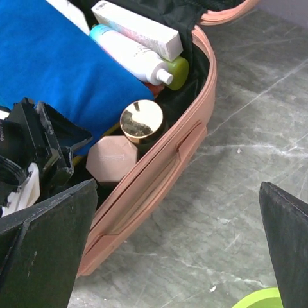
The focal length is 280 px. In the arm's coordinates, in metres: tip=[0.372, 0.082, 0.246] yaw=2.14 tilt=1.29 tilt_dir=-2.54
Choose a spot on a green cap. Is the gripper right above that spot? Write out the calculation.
Green cap: at (179, 74)
Going straight down, the gripper lands at: (207, 241)
Error right in the image ≈ -0.030 m
Error up in the image ≈ 0.227 m
Image right, in the arm's axes = (cos(yaw), sin(yaw)) = (cos(2.14), sin(2.14)) = (-0.539, 0.842)
Image up, in the arm's axes = (-sin(yaw), cos(yaw)) = (-0.842, -0.539)
Move = error right * image right + error up * image up = -0.030 * (-0.539, 0.842) + 0.227 * (-0.842, -0.539) = (-0.175, -0.148) m
Goal = tip + move = (0.372, 0.082) + (-0.175, -0.148) = (0.197, -0.066) m
Distance to move = sqrt((-0.175)^2 + (-0.148)^2) = 0.229 m
Lined up (within 0.02 m)? 0.229 >= 0.02, so no
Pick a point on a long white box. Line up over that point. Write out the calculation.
Long white box: at (135, 29)
Going straight down, the gripper lands at: (207, 241)
Error right in the image ≈ -0.085 m
Error up in the image ≈ 0.274 m
Image right, in the arm's axes = (cos(yaw), sin(yaw)) = (cos(2.14), sin(2.14)) = (-0.539, 0.842)
Image up, in the arm's axes = (-sin(yaw), cos(yaw)) = (-0.842, -0.539)
Move = error right * image right + error up * image up = -0.085 * (-0.539, 0.842) + 0.274 * (-0.842, -0.539) = (-0.185, -0.219) m
Goal = tip + move = (0.372, 0.082) + (-0.185, -0.219) = (0.187, -0.137) m
Distance to move = sqrt((-0.185)^2 + (-0.219)^2) = 0.287 m
Lined up before moving (within 0.02 m)? 0.287 >= 0.02, so no
